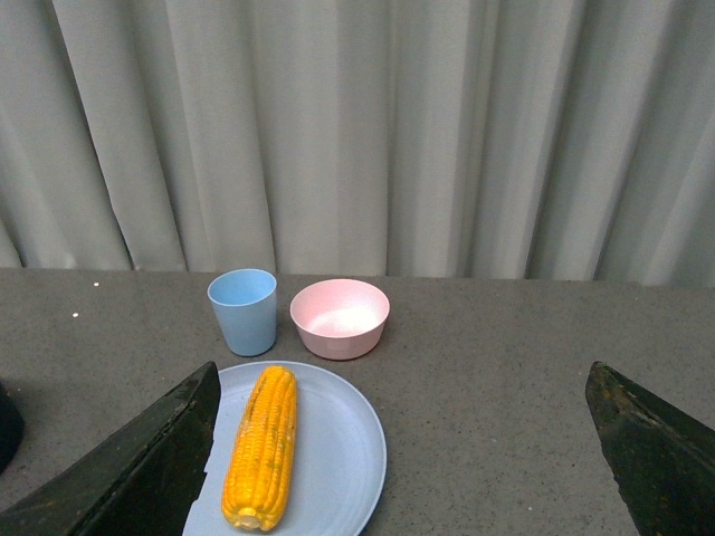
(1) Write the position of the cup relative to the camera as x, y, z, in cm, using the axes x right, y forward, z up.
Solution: [-13.4, 54.1, -2.0]
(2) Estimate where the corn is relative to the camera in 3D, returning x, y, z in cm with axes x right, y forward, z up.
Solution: [-7.4, 32.5, -15.7]
